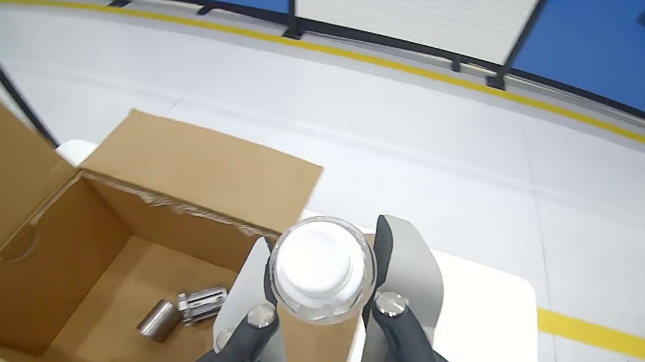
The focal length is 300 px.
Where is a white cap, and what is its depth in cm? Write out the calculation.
Location: (320, 271)
Edges: (275, 262), (364, 267)
Apparent span = √((364 − 275)² + (267 − 262)²) = 89 px
True span ≈ 3.1 cm
Depth = focal length × true span / apparent span = 300 × 3.1 / 89 = 10.4 cm
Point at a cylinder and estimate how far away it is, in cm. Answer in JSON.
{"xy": [156, 320], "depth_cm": 40.1}
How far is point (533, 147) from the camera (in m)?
1.70
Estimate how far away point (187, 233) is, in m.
0.42
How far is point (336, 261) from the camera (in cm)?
10.3
